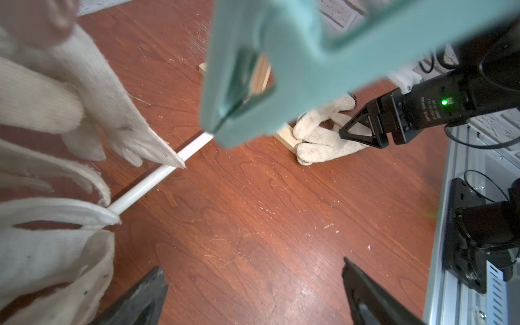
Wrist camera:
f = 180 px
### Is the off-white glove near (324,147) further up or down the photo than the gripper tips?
Up.

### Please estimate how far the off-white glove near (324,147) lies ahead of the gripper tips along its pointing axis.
Approximately 9.3 inches.

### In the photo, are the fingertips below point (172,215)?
Yes.

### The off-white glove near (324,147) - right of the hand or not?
Yes.

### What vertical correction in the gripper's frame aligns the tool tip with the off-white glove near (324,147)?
1.0 inches down.

